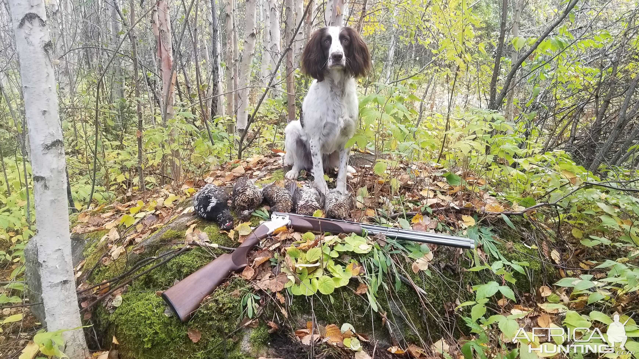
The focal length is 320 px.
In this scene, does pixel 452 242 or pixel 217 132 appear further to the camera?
pixel 217 132

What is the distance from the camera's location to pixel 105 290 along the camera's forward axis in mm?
2363

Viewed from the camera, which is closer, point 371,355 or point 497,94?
point 371,355

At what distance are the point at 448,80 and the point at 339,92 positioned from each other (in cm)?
375

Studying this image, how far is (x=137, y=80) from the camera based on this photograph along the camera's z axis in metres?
4.90

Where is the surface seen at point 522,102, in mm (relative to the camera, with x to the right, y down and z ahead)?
(4141, -1574, 6461)

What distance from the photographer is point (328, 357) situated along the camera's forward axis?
183cm

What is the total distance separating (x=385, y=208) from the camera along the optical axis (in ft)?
9.43

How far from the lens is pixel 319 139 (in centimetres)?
353

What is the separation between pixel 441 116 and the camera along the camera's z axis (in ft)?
18.6

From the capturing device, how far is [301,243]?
2301 millimetres

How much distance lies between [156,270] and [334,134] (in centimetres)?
211

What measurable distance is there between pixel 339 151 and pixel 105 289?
2.55 meters

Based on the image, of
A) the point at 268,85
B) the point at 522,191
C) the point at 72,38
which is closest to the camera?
the point at 522,191

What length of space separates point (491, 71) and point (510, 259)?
15.5 ft

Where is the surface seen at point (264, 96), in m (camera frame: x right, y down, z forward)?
(-0.72, -1.08, 4.11)

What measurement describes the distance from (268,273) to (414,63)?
14.2 m

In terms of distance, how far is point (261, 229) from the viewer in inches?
92.1

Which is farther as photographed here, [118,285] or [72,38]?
[72,38]

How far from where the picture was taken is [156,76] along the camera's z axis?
6.40 m

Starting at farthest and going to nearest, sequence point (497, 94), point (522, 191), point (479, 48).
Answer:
point (497, 94) > point (479, 48) > point (522, 191)

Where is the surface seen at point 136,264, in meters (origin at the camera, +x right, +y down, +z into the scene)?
(-1.38, 0.64, 2.38)

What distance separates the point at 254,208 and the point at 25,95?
5.39ft
